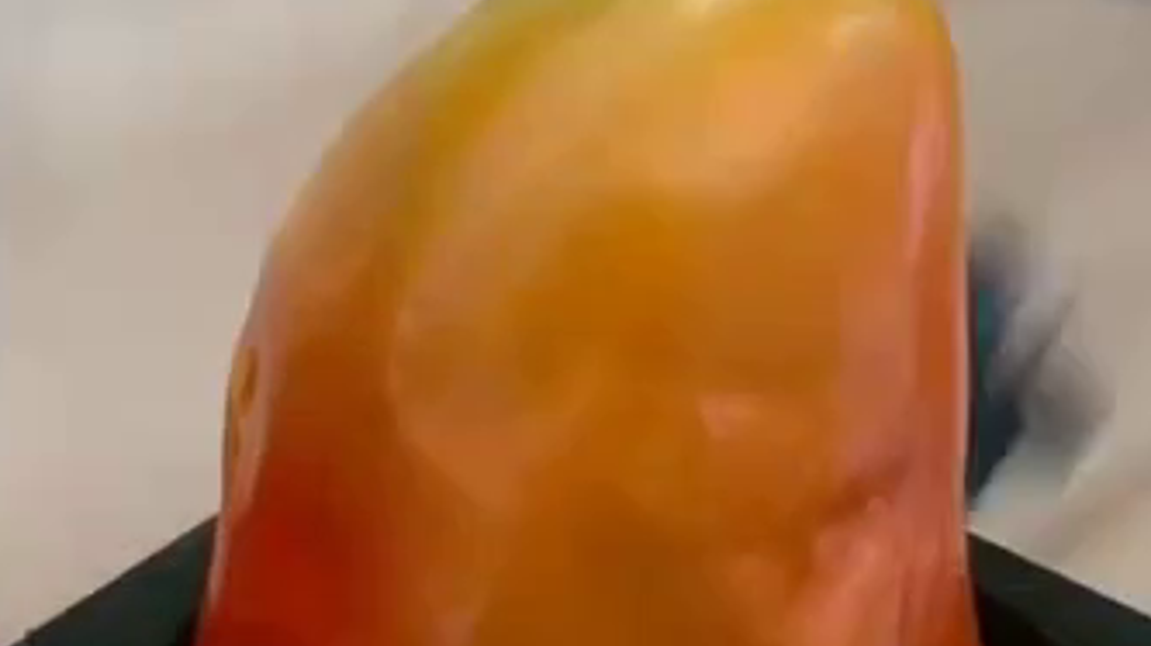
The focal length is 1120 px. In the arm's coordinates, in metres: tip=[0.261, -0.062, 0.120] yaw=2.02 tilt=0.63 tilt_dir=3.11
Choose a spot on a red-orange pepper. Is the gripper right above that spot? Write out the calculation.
Red-orange pepper: at (610, 461)
Going straight down, the gripper lands at: (565, 564)
Error right in the image ≈ -0.016 m (as if seen from straight overhead; perspective puts the point's pixel right of the landing spot)
Error up in the image ≈ 0.004 m
Image right, in the arm's axes = (cos(yaw), sin(yaw)) = (cos(2.02), sin(2.02)) = (-0.434, 0.901)
Image up, in the arm's axes = (-sin(yaw), cos(yaw)) = (-0.901, -0.434)
Move = error right * image right + error up * image up = -0.016 * (-0.434, 0.901) + 0.004 * (-0.901, -0.434) = (0.003, -0.016) m
Target = tip + move = (0.261, -0.062) + (0.003, -0.016) = (0.264, -0.078) m
Length of the move = sqrt(0.003^2 + (-0.016)^2) = 0.016 m
Lined up (within 0.02 m)? 0.016 < 0.02, so yes
